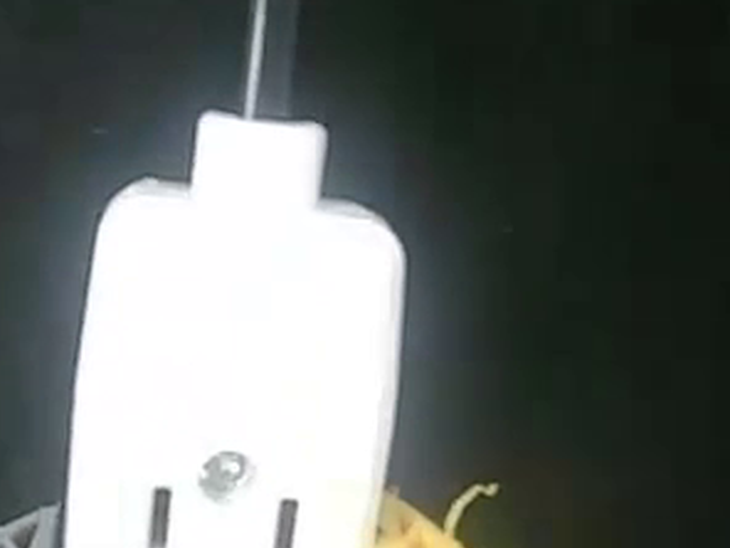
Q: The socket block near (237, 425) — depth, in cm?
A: 11.2
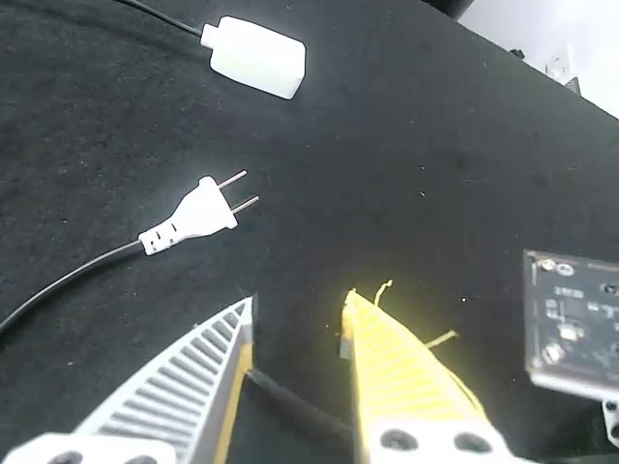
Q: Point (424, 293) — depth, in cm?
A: 22.4
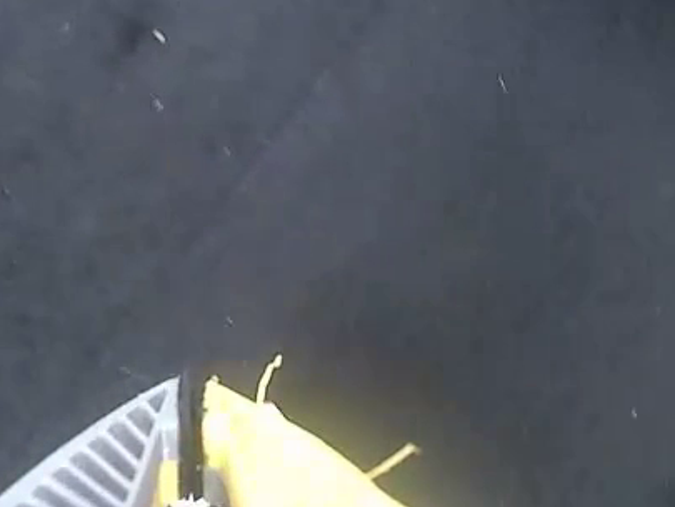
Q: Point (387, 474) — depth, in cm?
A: 21.1
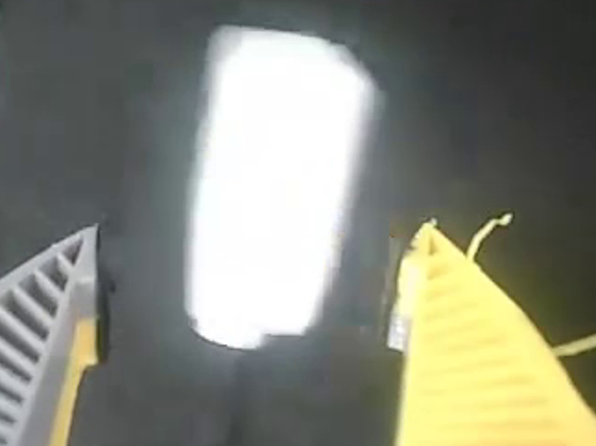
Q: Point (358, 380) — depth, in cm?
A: 18.0
